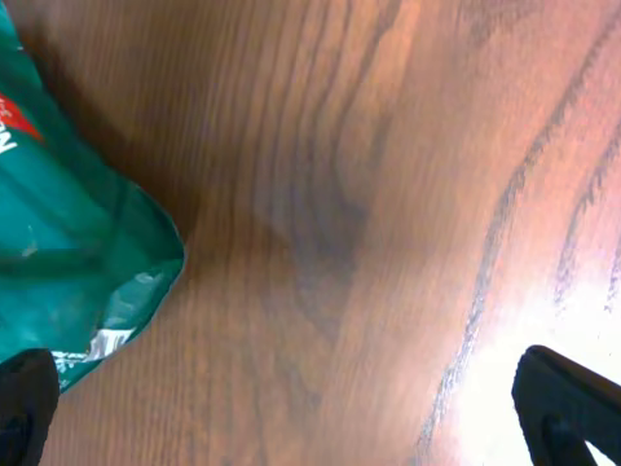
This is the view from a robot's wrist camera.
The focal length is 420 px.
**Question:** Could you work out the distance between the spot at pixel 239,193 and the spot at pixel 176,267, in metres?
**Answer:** Approximately 0.047 metres.

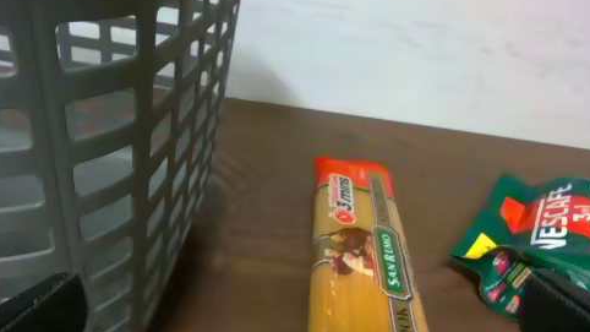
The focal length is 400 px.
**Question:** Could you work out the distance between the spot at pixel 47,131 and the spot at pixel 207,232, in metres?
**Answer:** Approximately 0.258 metres.

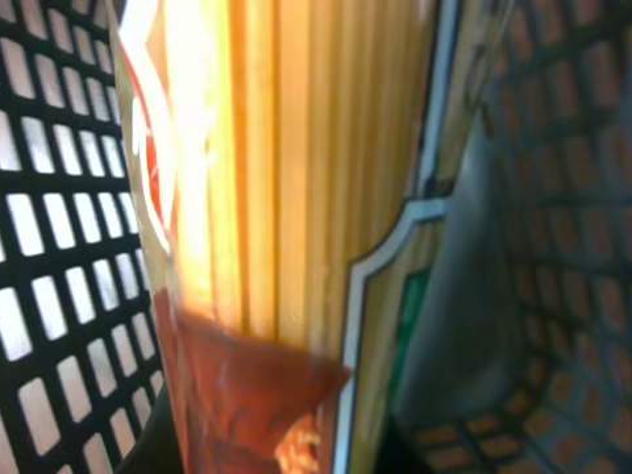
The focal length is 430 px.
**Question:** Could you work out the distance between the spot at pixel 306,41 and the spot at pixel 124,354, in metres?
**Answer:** Approximately 0.219 metres.

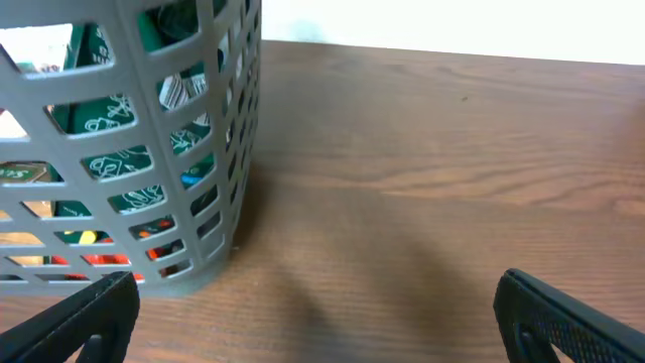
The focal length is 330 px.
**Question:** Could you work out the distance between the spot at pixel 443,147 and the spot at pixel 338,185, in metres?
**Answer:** Approximately 0.138 metres.

